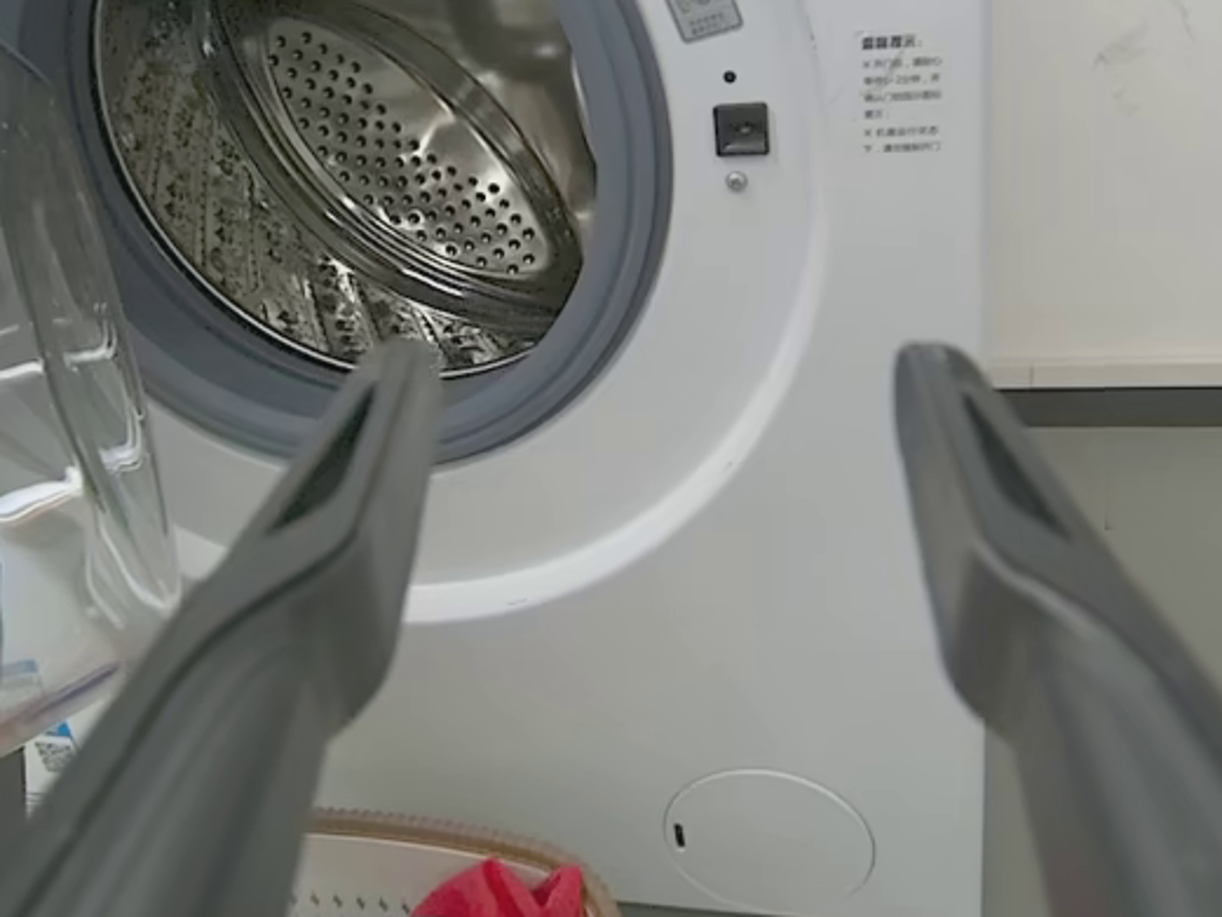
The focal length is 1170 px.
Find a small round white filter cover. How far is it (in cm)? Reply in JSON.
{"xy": [768, 838], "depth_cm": 63.6}
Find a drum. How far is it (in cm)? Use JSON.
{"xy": [352, 113], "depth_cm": 91.7}
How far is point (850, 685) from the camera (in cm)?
57.7
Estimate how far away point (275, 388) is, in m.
0.62
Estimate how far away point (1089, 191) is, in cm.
106.6
